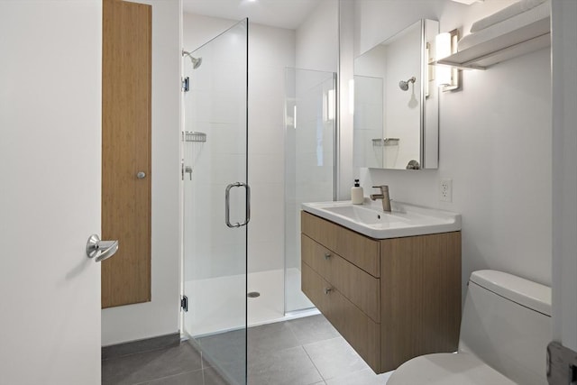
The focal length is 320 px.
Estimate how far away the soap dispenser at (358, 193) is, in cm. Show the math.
Edges: (356, 178), (358, 204)
True size ~ 18.9 cm
Size in the image = sqrt((358 - 356)**2 + (204 - 178)**2) = 26 px
Distance = focal length * true size / size in the image = 320 * 18.9 / 26 = 232.6 cm
